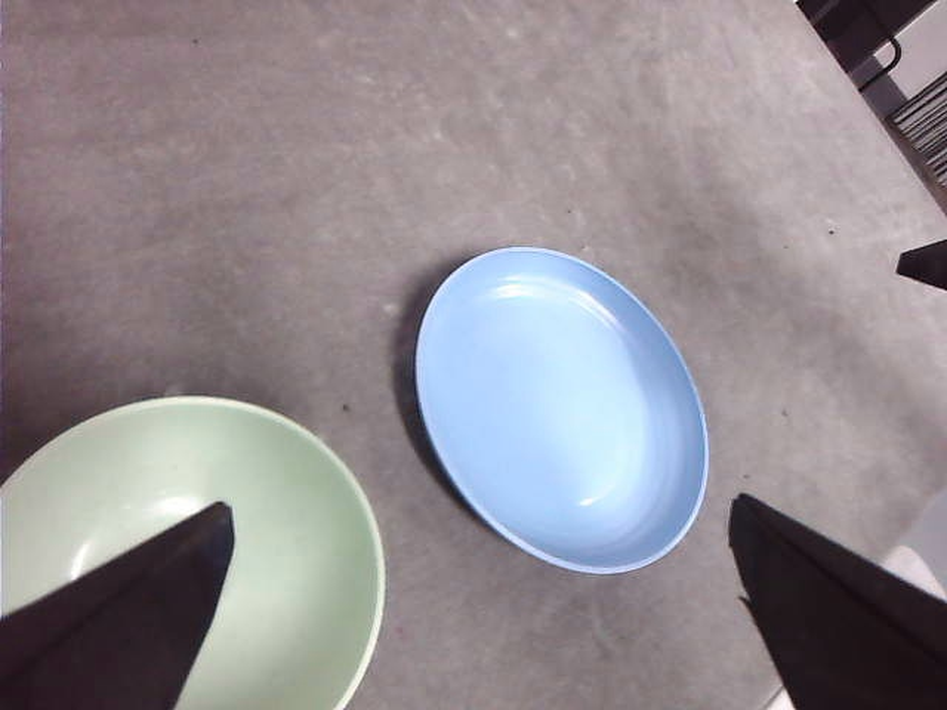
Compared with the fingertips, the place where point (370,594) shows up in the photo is lower.
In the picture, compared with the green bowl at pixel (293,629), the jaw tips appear higher.
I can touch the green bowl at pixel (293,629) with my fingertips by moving 80 millimetres left, 132 millimetres down and 116 millimetres forward.
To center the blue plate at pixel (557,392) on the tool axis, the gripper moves 43 millimetres right and 93 millimetres down.
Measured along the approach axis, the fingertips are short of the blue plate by 270 millimetres.
